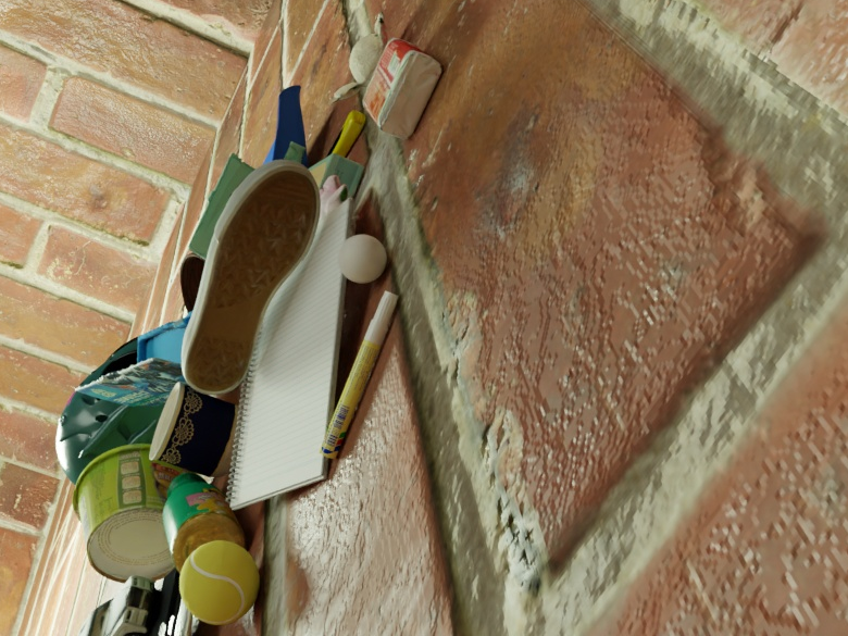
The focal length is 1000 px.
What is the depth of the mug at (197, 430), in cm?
107.1
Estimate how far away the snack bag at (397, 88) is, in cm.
93.1
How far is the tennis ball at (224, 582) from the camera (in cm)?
81.2
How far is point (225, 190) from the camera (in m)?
1.08
